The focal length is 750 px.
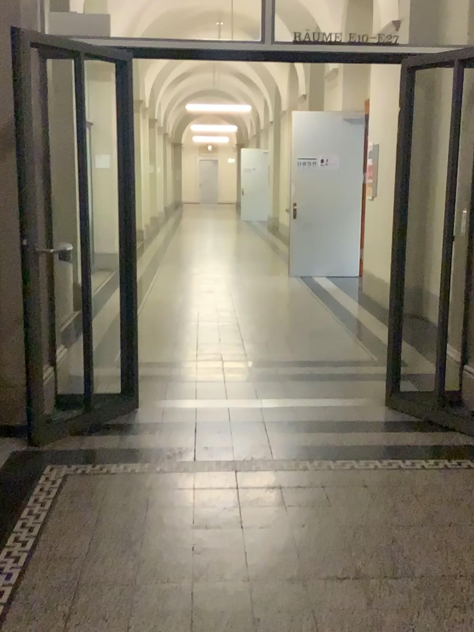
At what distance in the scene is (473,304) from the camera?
4666 mm

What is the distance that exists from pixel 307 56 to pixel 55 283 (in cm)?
206

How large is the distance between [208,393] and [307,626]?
8.41 ft

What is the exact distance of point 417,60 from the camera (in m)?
4.28

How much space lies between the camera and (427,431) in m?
4.22

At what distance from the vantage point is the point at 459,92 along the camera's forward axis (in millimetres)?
4693

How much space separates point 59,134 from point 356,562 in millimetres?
3148

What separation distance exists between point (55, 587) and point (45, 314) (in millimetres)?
2141

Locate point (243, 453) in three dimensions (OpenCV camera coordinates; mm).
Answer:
(35, 709, 3918)

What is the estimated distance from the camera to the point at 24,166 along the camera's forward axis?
13.9 feet

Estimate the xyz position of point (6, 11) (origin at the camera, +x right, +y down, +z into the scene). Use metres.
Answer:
(-1.25, -1.66, 4.08)

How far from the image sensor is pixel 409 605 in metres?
2.54

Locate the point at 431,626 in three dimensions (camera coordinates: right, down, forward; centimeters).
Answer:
(62, 99, 242)

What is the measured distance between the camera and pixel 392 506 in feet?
10.8

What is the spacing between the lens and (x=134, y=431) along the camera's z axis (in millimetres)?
4231

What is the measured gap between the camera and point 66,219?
15.9 ft

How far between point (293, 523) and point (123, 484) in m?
0.86

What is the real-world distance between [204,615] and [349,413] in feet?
7.27
